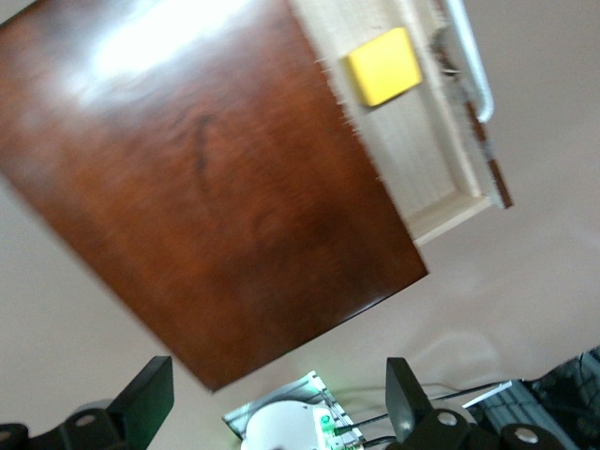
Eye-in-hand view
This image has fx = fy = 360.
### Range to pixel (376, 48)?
approx. 311 mm

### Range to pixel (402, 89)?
approx. 324 mm

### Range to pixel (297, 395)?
approx. 667 mm

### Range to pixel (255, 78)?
approx. 270 mm

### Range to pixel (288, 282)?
approx. 338 mm

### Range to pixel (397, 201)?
approx. 414 mm

